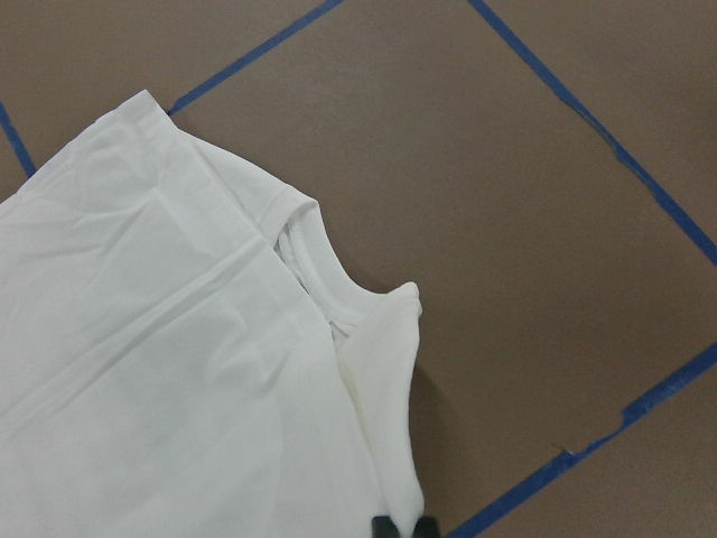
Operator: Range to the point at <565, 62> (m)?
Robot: 0.408 m, roughly.
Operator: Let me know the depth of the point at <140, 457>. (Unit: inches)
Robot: 14.3 in or so.
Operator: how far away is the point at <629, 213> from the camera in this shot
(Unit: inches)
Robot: Maybe 14.5 in.
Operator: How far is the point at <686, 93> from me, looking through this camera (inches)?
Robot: Depth: 15.3 in.
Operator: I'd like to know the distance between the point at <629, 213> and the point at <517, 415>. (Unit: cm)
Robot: ~16.4 cm
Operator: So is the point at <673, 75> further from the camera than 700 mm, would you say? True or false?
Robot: False
